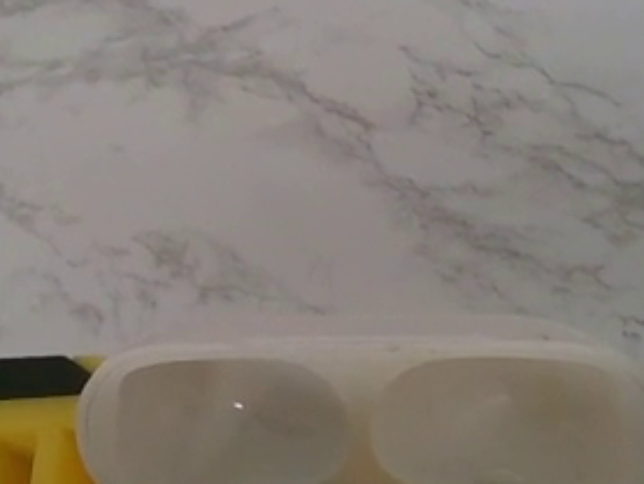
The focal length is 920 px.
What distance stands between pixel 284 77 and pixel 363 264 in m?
0.138

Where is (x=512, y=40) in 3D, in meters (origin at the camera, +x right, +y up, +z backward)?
(0.100, 0.108, -0.501)

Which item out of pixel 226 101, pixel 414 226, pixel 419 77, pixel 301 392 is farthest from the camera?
pixel 226 101

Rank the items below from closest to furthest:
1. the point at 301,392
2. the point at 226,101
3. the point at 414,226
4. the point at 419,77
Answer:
the point at 301,392 < the point at 414,226 < the point at 419,77 < the point at 226,101

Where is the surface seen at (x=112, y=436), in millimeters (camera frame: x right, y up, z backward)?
(-22, -21, -96)

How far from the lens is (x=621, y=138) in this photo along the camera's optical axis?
1.490 feet

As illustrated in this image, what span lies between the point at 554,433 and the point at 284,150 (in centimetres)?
42.6

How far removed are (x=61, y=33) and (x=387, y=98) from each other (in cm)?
25.8

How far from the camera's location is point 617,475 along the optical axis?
0.319 ft

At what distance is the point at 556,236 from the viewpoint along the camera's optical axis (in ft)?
1.447

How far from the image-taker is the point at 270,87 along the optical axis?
540 millimetres

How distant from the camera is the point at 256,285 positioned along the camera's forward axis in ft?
1.572

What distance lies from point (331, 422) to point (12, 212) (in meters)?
0.506

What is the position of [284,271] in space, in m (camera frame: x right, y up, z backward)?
(-0.020, -0.015, -0.477)

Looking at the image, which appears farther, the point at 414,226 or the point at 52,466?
the point at 414,226

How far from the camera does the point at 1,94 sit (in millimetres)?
618

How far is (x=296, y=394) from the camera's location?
94 mm

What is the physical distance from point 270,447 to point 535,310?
347mm

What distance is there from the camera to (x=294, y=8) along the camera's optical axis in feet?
1.855

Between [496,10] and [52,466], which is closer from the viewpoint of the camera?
[52,466]

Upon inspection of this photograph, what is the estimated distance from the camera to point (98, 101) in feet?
1.911

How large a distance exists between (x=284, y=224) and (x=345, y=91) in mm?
88

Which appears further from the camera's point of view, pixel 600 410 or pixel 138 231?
pixel 138 231
